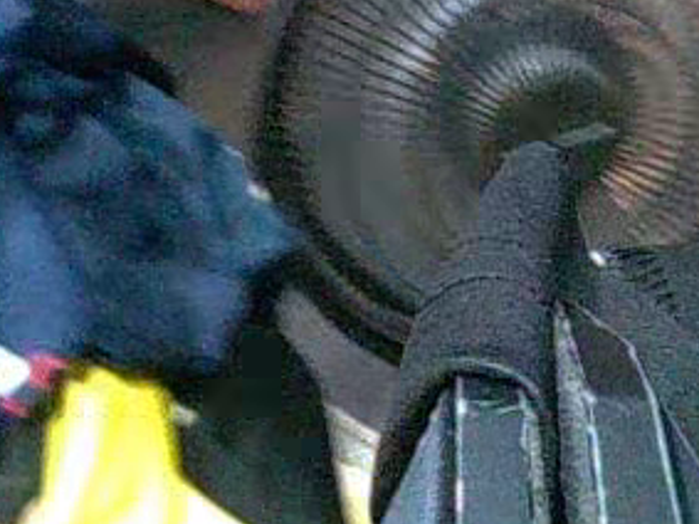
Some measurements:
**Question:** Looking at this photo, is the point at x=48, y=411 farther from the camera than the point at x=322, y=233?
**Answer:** No

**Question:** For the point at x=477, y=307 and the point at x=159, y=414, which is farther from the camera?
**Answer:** point at x=159, y=414

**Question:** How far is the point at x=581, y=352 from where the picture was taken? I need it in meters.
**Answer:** 0.085

